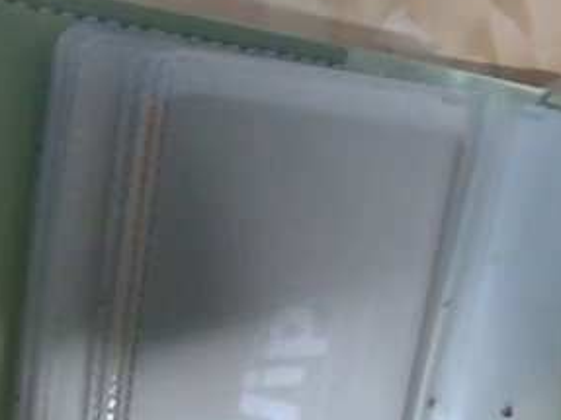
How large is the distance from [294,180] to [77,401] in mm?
45

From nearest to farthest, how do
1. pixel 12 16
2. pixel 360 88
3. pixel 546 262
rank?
pixel 12 16
pixel 360 88
pixel 546 262

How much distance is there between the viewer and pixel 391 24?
129mm

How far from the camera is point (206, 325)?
11.4cm

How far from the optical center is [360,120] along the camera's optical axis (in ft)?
0.400

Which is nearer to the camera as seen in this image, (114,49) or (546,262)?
(114,49)

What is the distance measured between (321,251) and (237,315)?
17 mm

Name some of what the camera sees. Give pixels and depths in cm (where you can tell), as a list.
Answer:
- clear sleeves (556,290)
- sleeved card (262,368): 12.1 cm

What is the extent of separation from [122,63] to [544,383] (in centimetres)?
11.0

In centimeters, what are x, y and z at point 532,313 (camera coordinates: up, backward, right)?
(-2.1, -15.2, 5.1)

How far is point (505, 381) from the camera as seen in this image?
153 millimetres

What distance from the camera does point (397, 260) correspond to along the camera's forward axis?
13.0 cm

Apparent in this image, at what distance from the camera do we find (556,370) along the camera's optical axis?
161mm

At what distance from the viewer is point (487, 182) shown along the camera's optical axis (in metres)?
0.138

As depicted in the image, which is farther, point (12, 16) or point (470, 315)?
point (470, 315)

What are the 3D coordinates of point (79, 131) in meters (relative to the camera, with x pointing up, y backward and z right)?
(0.010, -0.102, -0.026)

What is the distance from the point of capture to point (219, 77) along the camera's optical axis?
110 millimetres
